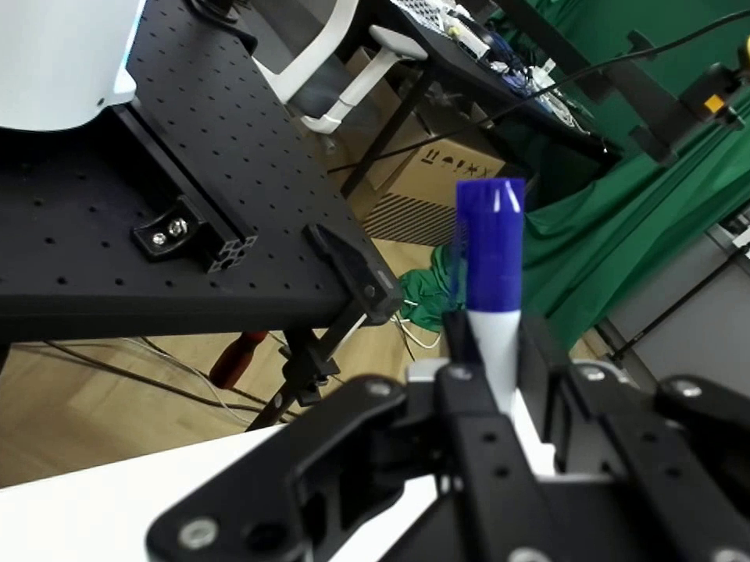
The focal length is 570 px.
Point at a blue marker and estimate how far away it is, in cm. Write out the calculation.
Position in the image: (488, 197)
Endpoints: (466, 294), (520, 296)
Apparent size = sqrt((520 - 466)**2 + (296 - 294)**2) = 54 px
Real size ~ 1.5 cm
Depth = focal length * real size / apparent size = 570 * 1.5 / 54 = 15.8 cm
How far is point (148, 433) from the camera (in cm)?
115.3
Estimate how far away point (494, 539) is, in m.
0.073
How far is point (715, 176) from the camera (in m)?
2.181
